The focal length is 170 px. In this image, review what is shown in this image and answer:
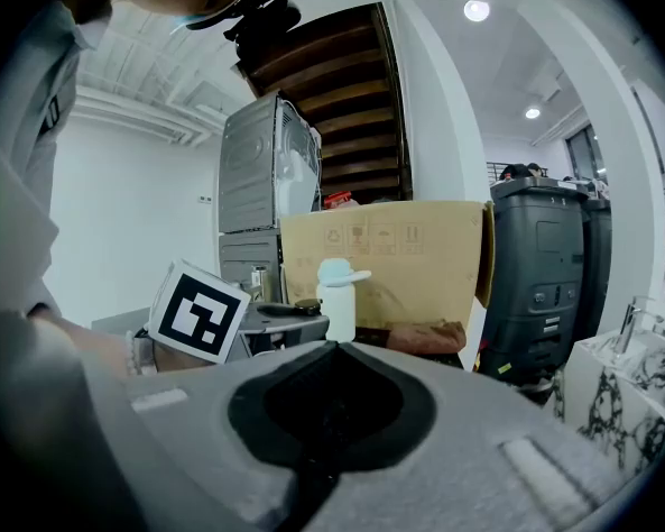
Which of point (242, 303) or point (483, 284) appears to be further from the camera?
point (483, 284)

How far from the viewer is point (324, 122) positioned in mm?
1434

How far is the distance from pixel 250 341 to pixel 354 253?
299mm

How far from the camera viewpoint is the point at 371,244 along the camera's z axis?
0.379 metres

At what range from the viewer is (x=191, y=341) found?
0.107m

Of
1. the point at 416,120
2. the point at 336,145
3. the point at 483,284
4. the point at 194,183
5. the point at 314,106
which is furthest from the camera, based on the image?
the point at 194,183

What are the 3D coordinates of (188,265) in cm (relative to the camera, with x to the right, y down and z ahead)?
(-11.1, 0.1, 10.9)

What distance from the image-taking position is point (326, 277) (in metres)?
0.350

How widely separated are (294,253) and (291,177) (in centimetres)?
60.2

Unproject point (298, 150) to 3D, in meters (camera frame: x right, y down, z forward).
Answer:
(-0.208, -0.700, 0.900)

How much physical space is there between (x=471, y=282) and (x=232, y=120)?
149.1cm

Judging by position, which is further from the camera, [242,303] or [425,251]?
[425,251]

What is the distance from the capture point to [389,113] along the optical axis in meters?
1.209

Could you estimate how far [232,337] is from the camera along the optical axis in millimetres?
125

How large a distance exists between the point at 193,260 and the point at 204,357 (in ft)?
8.658

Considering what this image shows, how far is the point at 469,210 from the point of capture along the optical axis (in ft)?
0.962

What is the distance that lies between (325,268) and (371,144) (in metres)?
1.807

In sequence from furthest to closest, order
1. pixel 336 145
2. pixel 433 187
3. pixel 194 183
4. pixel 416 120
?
1. pixel 194 183
2. pixel 336 145
3. pixel 416 120
4. pixel 433 187

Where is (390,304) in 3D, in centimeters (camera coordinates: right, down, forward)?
(14.3, 9.6, 40.1)

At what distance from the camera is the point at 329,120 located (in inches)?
55.61

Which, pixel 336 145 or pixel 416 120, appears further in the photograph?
pixel 336 145

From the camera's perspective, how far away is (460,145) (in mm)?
416

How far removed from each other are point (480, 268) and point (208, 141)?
129.92 inches
